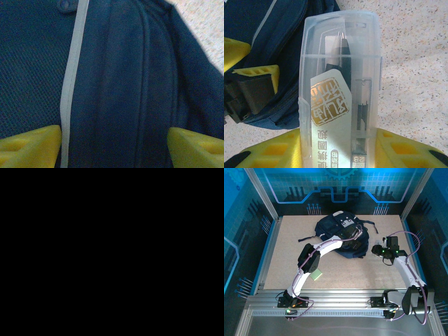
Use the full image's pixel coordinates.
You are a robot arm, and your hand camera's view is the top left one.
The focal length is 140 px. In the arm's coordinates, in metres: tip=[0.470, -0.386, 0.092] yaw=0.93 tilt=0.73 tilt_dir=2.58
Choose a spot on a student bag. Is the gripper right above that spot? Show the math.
Student bag: at (140, 70)
Going straight down, the gripper lands at: (113, 133)
Gap right in the picture ≈ 0.020 m
Gap up in the picture ≈ 0.045 m
Picture right, in the arm's axes = (cos(yaw), sin(yaw)) = (cos(0.93), sin(0.93)) = (0.598, 0.802)
Picture up, in the arm's axes = (-sin(yaw), cos(yaw)) = (-0.802, 0.598)
Move = gap right * picture right + gap up * picture up = 0.020 * (0.598, 0.802) + 0.045 * (-0.802, 0.598) = (-0.024, 0.043) m
New position = tip + move = (0.470, -0.386) + (-0.024, 0.043) = (0.446, -0.343) m
Distance to move = sqrt((-0.024)^2 + 0.043^2) = 0.049 m
Lined up (within 0.02 m)? 0.049 >= 0.02, so no
